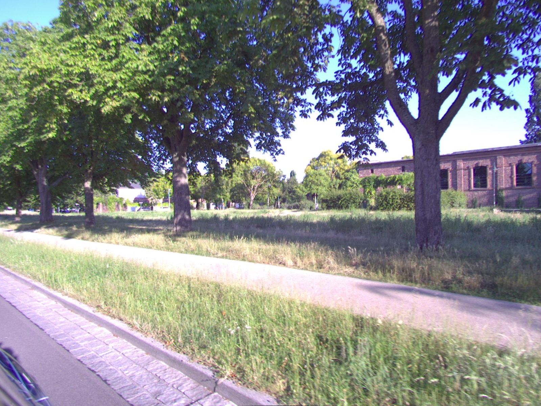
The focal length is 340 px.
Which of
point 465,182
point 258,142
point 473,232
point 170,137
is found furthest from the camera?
point 465,182

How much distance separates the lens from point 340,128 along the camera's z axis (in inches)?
459

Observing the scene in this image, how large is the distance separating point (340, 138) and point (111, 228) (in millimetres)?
10375

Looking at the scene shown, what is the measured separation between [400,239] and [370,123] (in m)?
5.44

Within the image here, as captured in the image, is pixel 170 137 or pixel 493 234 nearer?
pixel 493 234

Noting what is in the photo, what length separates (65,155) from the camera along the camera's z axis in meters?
24.0

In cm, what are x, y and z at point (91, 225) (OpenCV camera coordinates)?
(-888, 108, 1703)

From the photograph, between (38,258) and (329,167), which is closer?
(38,258)

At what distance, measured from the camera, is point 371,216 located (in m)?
13.1

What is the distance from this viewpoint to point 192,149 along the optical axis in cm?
1577

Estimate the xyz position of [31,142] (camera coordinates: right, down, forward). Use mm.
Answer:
(-13376, -3308, 19402)

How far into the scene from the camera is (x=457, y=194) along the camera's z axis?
34.6 meters

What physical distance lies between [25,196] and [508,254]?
4583 cm

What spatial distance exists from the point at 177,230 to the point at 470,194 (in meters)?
38.9

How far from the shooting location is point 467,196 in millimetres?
40029

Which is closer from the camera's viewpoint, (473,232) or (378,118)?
(473,232)

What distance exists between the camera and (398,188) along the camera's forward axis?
31279 millimetres

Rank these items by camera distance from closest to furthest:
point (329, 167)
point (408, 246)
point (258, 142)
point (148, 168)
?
point (408, 246)
point (258, 142)
point (148, 168)
point (329, 167)

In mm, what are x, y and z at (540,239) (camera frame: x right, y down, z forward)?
(5275, 692, 6414)

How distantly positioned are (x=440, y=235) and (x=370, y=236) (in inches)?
65.1

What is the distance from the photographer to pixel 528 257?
516 centimetres

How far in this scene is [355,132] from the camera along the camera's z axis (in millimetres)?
12238

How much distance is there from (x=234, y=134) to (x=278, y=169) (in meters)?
41.0
